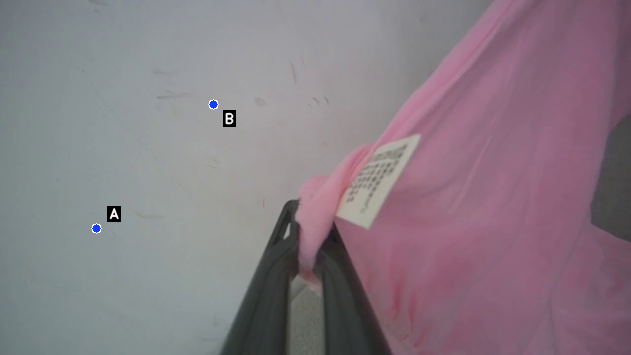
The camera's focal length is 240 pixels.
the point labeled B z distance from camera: 0.28 metres
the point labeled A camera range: 0.27 metres
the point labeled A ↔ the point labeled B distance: 0.19 metres
